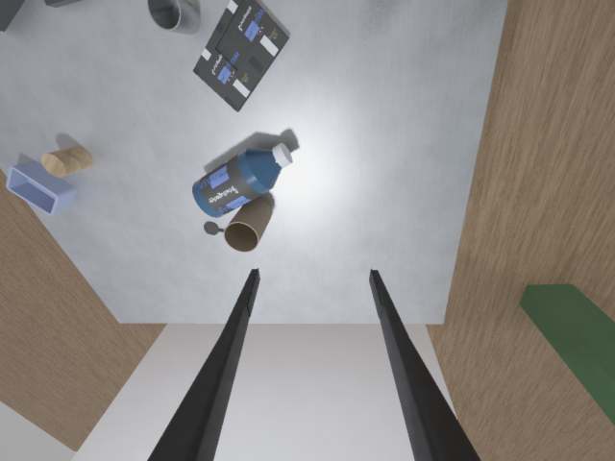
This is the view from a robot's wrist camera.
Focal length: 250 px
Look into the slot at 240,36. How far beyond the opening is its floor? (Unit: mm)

roughly 3 millimetres

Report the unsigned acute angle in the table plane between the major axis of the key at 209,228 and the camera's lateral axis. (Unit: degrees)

roughly 10 deg

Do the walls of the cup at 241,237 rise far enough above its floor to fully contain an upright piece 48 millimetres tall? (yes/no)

yes

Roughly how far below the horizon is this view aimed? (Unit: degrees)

roughly 58 deg

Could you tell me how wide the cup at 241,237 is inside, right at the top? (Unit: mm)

roughly 50 millimetres

